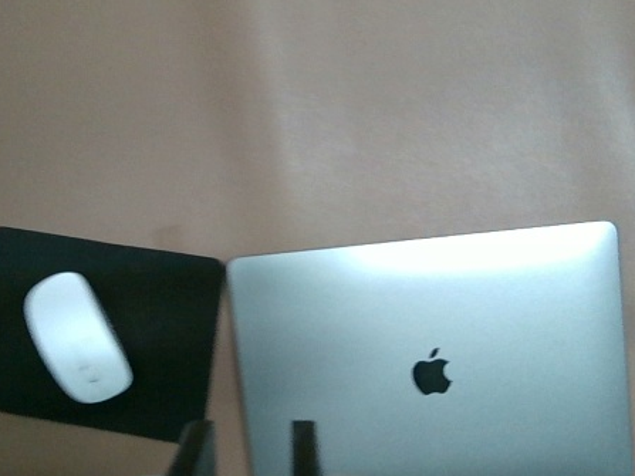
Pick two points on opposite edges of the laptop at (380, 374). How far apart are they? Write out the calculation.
Actual size ~ 30.1 cm
Opposite edges: (242, 388), (624, 351)
Size in pixels = sqrt((624 - 242)**2 + (388 - 351)**2) = 384 px
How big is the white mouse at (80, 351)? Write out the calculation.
Actual size ~ 11.2 cm
Opposite edges: (43, 279), (106, 400)
Size in pixels = sqrt((106 - 43)**2 + (400 - 279)**2) = 136 px
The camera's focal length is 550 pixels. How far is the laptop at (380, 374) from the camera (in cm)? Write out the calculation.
Distance from the camera = focal length * actual size / size in pixels = 550 * 30.1 / 384 = 43.1 cm
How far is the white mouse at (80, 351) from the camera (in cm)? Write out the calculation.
Distance from the camera = focal length * actual size / size in pixels = 550 * 11.2 / 136 = 45.3 cm
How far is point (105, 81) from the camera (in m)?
0.449
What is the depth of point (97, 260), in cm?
45.9
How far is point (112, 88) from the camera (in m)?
0.449
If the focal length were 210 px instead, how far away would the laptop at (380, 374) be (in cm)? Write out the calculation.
Distance from the camera = focal length * actual size / size in pixels = 210 * 30.1 / 384 = 16.5 cm
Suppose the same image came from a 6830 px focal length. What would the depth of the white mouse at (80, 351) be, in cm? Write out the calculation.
Distance from the camera = focal length * actual size / size in pixels = 6830 * 11.2 / 136 = 562.5 cm
